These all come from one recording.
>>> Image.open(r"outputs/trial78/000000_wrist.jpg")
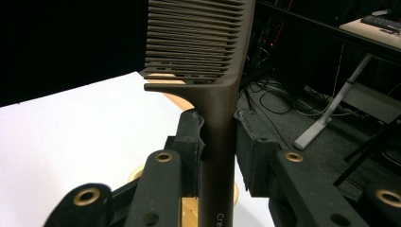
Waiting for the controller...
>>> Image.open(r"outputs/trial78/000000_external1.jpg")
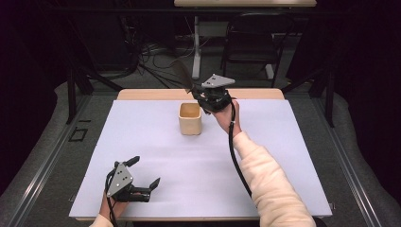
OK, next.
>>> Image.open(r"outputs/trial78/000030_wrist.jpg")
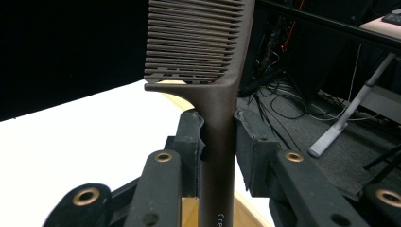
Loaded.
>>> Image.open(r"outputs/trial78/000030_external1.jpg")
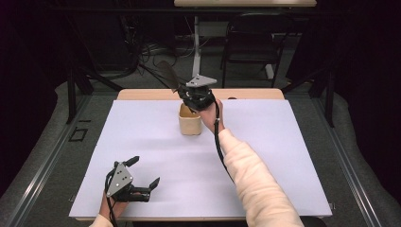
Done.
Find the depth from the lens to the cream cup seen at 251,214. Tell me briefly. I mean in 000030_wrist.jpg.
Looks like 15.3cm.
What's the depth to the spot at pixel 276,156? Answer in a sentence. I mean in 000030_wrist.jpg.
Its depth is about 6.9cm.
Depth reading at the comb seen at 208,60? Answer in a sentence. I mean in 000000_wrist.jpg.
The camera is 9.1cm from the comb seen at 208,60.
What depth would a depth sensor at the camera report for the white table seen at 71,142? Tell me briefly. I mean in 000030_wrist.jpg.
Roughly 31.9cm from the viewpoint.
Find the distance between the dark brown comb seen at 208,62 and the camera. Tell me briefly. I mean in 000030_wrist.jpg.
Estimated at 9.2cm.
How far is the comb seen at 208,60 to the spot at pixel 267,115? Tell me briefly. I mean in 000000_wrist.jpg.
roughly 151.9cm
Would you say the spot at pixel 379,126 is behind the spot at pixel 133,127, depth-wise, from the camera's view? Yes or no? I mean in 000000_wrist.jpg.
yes
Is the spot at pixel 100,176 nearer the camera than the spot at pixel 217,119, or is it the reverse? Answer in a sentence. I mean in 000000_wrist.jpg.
That would be the spot at pixel 217,119.
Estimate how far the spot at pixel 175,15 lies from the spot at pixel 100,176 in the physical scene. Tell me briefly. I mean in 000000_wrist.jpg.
approx 28.0cm
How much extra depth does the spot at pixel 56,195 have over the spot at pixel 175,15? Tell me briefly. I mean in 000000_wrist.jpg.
Looks like 17.9cm.
